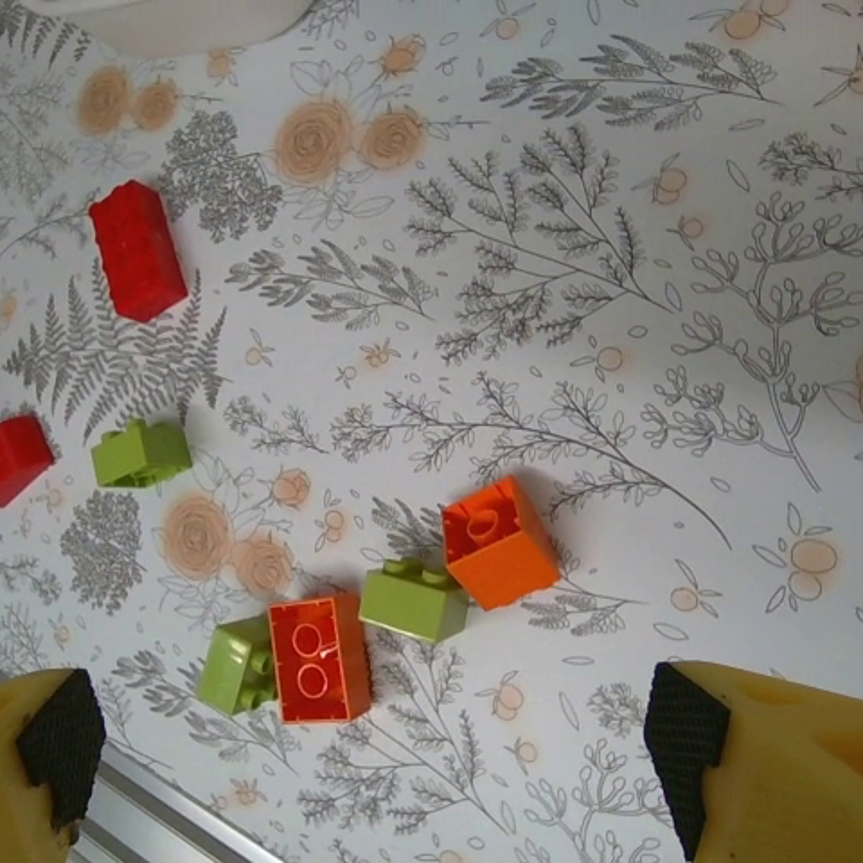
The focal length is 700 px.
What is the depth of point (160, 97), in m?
0.372
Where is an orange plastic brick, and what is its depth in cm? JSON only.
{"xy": [498, 547], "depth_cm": 24.2}
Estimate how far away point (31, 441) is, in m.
0.380
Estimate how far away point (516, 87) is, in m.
0.287
